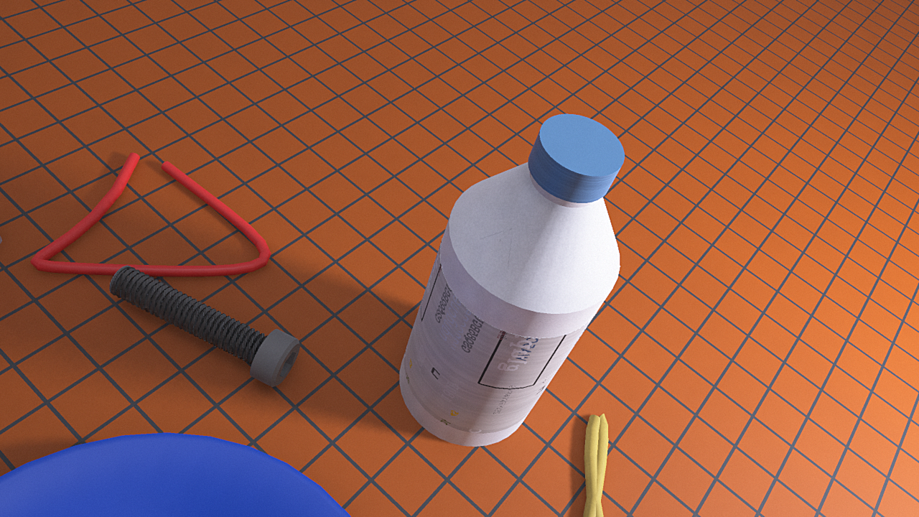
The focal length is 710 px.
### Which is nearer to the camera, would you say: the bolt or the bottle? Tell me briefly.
The bottle is closest.

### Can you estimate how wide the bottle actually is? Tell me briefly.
Just about 65mm.

